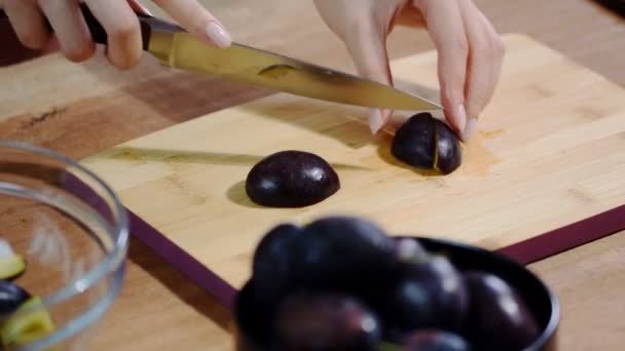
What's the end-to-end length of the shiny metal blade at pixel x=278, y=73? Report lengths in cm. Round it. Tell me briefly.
19 cm, roughly.
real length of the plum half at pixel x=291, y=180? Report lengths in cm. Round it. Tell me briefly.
Roughly 5 cm.
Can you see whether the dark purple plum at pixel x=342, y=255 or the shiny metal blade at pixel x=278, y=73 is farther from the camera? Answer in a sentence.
The shiny metal blade sits farther back.
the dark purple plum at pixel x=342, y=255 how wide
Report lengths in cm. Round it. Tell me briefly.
Approximately 4 cm.
